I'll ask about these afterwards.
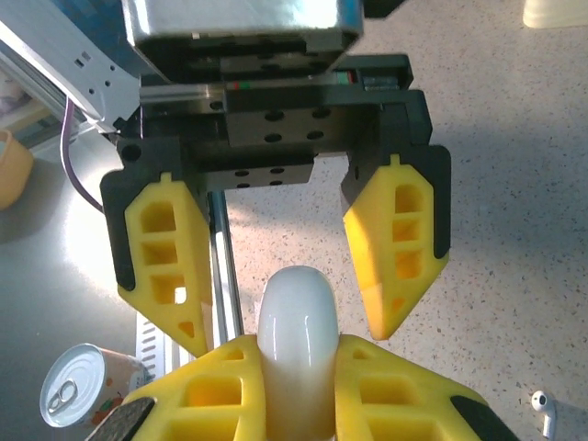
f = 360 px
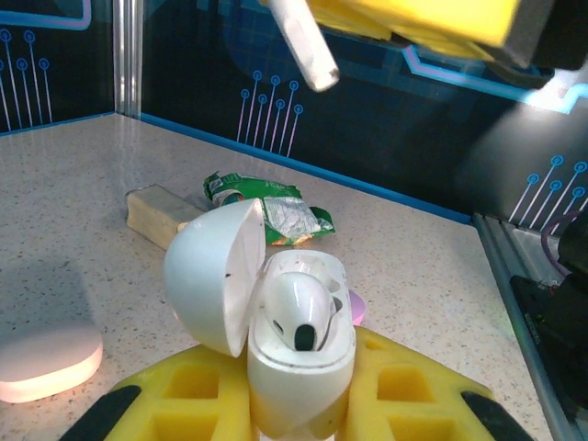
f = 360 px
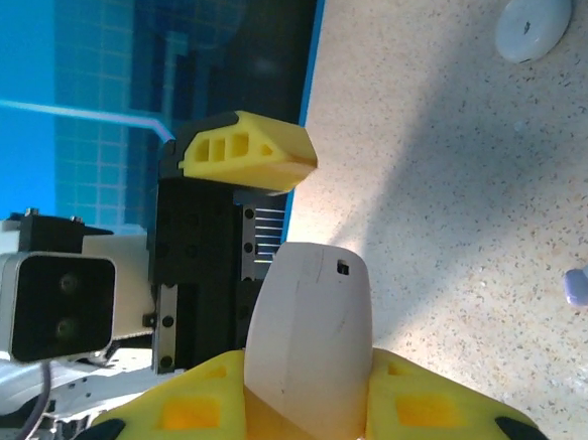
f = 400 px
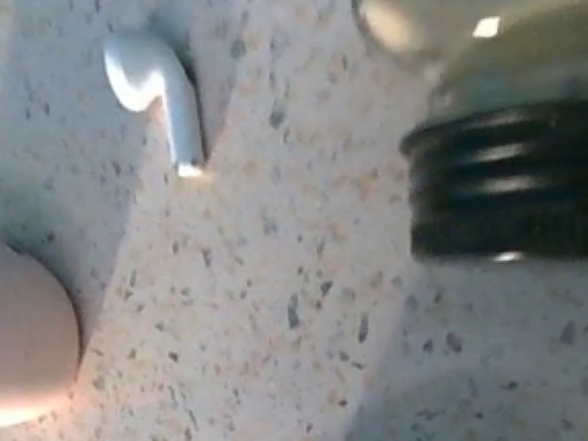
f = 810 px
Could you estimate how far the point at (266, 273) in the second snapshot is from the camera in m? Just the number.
0.085

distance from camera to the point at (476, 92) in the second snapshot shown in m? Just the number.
0.575

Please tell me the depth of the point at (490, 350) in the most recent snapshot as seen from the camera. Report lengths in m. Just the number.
0.120

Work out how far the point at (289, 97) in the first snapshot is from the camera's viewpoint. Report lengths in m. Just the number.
0.117

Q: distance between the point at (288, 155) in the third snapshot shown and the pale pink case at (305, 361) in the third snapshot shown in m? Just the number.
0.094

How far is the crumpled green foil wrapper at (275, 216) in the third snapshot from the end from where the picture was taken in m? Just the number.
0.423

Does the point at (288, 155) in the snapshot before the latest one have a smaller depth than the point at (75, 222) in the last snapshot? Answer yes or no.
Yes

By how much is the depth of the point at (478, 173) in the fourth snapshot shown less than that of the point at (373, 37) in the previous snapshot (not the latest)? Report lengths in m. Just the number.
0.414

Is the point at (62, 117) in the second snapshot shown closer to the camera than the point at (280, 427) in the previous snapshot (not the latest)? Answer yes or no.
No

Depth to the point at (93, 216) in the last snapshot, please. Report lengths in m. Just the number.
0.190

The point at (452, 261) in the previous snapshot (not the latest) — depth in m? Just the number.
0.333

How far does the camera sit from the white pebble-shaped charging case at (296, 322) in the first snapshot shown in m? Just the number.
0.082

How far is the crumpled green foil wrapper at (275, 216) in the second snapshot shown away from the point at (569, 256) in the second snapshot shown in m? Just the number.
0.296

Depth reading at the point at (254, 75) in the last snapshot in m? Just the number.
0.158

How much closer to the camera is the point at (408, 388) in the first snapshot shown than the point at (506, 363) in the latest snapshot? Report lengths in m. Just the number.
0.052

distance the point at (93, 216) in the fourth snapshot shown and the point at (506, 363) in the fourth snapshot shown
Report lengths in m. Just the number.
0.108

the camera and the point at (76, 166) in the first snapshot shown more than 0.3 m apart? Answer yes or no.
Yes

